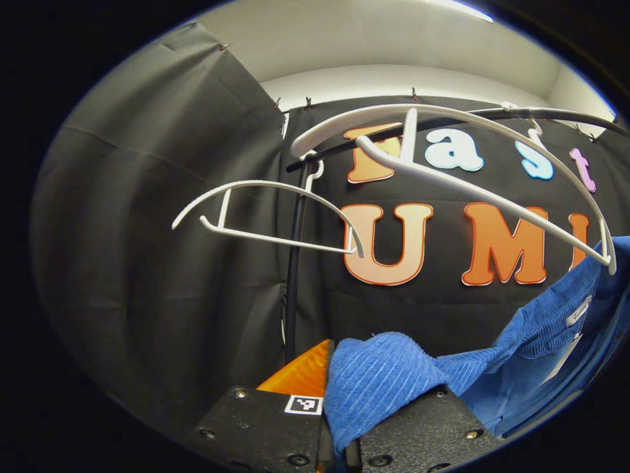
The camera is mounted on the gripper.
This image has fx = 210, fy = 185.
Which is further into the scene, the surface at <195, 309> or the surface at <273, 153>?
Answer:
The surface at <273, 153>, it's more distant.
Tell me the distance from the camera to the surface at <458, 173>.
Answer:
About 23.4 inches.
depth check: the surface at <256, 207> vs the surface at <180, 317>, which is farther
Answer:
The surface at <256, 207> lies farther out.
Tell me which of the surface at <184, 148> and the surface at <272, 174> sits nearer to the lens.
Answer:
Closer: the surface at <184, 148>
